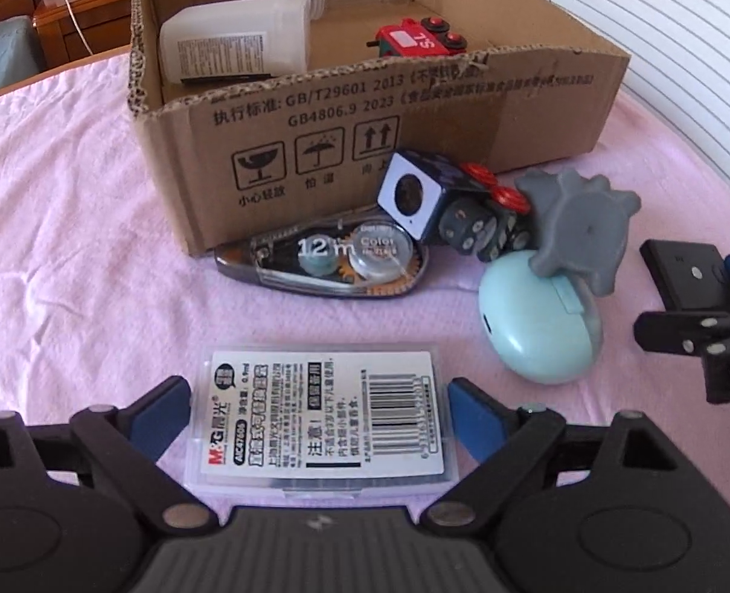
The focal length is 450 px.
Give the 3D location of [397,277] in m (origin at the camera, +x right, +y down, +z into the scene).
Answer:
(0.013, -0.008, 0.181)

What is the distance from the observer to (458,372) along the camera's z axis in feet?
0.55

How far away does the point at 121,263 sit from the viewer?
7.09 inches

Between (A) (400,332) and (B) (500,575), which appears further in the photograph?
(A) (400,332)

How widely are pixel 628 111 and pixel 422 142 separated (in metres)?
0.25

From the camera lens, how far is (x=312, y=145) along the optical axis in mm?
162

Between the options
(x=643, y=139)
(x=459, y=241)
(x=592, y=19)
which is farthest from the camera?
(x=592, y=19)

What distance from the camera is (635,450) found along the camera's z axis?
8.3 centimetres

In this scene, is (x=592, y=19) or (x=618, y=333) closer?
(x=618, y=333)

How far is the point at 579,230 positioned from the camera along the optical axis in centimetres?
15.4

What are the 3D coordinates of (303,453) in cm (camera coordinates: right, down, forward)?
(-1.8, 4.9, 13.4)

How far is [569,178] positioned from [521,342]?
0.06 metres

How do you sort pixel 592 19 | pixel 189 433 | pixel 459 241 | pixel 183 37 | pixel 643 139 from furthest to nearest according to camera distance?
pixel 592 19 → pixel 643 139 → pixel 183 37 → pixel 459 241 → pixel 189 433

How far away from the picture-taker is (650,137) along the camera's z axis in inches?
11.37

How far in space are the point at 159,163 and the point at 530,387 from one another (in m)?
0.16

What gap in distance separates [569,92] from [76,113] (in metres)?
0.31

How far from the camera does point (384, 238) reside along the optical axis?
0.610 ft

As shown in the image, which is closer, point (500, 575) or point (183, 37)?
point (500, 575)

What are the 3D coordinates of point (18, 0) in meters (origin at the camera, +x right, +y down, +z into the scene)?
(-0.715, -0.626, 0.577)

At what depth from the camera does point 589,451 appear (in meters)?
0.09

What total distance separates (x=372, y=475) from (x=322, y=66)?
23.9 centimetres

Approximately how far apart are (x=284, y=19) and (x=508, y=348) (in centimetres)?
20.0

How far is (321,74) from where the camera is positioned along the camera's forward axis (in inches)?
5.51
